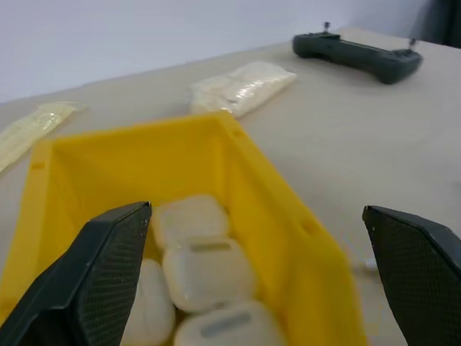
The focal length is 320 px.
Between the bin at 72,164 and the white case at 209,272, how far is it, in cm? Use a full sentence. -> A straight line from the white case at 209,272 to the bin at 72,164 would be 11 cm long.
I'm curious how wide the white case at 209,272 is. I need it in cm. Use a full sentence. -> Side to side, the width of the white case at 209,272 is about 5 cm.
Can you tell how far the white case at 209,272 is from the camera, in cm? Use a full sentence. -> Measured from the camera, the white case at 209,272 is 17 cm away.
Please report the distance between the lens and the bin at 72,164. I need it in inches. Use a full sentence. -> In this image, the depth of the bin at 72,164 is roughly 8 in.
